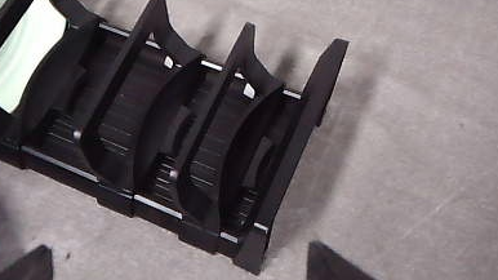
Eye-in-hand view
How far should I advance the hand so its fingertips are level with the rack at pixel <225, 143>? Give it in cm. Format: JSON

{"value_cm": 22.2}

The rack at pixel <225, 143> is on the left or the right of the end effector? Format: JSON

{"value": "right"}

